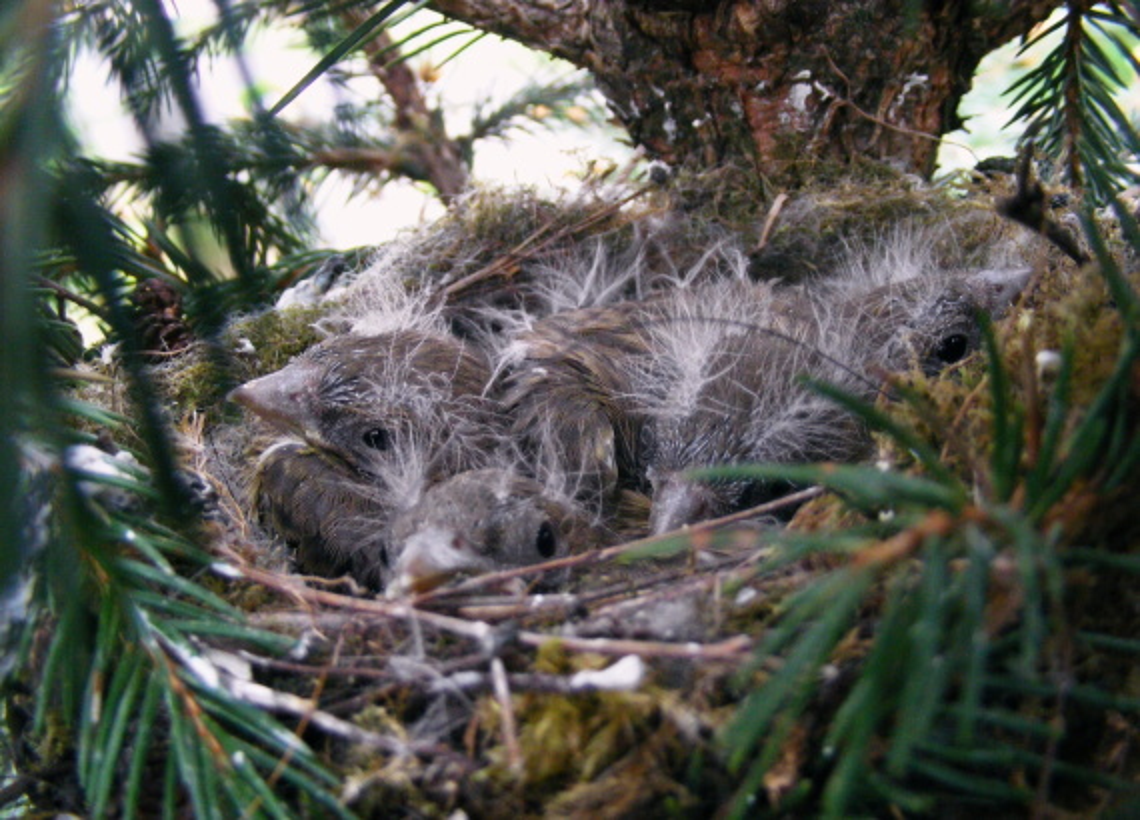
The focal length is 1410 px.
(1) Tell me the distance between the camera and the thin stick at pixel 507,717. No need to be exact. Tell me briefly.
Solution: Estimated at 0.18 m.
